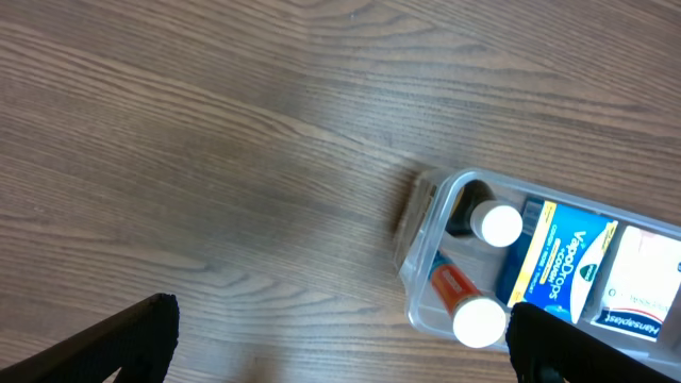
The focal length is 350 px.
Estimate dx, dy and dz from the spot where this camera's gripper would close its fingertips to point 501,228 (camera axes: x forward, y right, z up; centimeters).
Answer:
(14.3, 11.2, 0.9)

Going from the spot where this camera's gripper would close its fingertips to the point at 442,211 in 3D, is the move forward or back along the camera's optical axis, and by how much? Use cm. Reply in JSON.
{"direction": "forward", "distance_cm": 16.1}

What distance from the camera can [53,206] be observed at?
0.32 metres

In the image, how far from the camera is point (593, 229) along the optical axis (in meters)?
0.34

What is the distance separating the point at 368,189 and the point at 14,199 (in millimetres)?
329

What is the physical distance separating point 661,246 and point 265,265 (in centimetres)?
39.6

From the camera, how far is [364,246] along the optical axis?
35.4 centimetres

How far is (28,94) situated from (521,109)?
1.500 ft

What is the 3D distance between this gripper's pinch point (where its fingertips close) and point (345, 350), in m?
0.31

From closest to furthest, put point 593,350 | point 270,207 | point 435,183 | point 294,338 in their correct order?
1. point 593,350
2. point 435,183
3. point 270,207
4. point 294,338

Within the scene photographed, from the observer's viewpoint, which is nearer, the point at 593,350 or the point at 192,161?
the point at 593,350

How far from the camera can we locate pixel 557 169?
35.9 cm

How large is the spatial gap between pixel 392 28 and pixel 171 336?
1.015 feet

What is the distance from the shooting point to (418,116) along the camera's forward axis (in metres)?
0.34

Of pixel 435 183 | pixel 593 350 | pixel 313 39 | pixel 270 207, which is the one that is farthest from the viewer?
pixel 270 207

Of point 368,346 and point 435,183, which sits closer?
point 435,183

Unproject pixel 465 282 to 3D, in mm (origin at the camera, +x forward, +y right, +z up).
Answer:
(258, 92, -67)

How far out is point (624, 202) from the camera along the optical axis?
0.37 meters

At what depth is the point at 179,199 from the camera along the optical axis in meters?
0.33

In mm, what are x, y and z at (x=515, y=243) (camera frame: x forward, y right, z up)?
(353, 178, -52)

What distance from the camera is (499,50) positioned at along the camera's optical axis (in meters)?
0.33

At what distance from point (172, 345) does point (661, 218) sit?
1.619ft

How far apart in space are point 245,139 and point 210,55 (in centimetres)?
8.0

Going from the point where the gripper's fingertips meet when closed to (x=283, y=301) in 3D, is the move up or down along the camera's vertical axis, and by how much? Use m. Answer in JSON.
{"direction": "down", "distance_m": 0.079}

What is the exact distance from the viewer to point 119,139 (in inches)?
12.35

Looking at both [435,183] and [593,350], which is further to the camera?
[435,183]

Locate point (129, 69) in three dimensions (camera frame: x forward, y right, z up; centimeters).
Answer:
(30.4, -18.9, 10.9)
